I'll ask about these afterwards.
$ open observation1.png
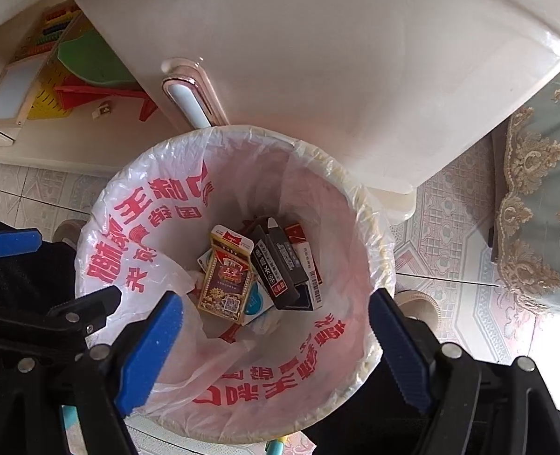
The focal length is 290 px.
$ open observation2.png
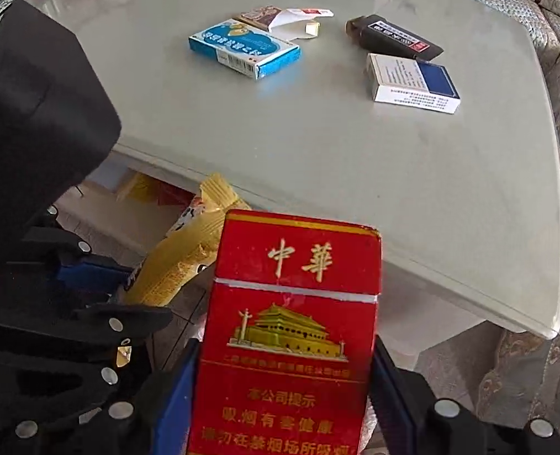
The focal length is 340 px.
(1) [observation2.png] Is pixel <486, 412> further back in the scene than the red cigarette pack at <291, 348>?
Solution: Yes
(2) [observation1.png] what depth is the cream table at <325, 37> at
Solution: Approximately 0.120 metres
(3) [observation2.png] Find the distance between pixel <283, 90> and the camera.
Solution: Approximately 0.303 metres
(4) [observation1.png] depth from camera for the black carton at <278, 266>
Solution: Approximately 0.325 metres
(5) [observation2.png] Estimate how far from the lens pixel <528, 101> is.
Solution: Approximately 0.329 metres
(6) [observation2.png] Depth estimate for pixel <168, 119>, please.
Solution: Approximately 0.286 metres
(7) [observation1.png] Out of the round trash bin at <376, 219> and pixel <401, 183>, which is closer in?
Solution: The round trash bin at <376, 219>
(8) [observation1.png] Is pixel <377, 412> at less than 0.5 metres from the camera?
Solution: Yes
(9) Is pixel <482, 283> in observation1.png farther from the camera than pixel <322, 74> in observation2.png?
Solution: Yes
